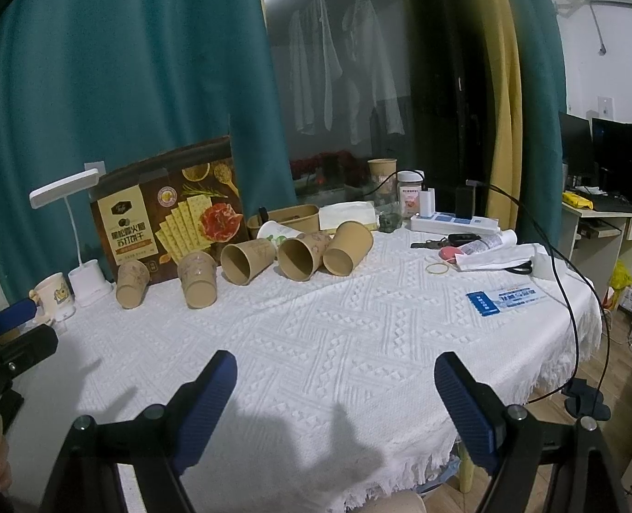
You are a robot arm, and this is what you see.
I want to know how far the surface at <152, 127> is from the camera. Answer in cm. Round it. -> 54
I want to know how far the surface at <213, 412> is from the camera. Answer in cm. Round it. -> 9
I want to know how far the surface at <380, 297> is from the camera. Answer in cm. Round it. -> 39
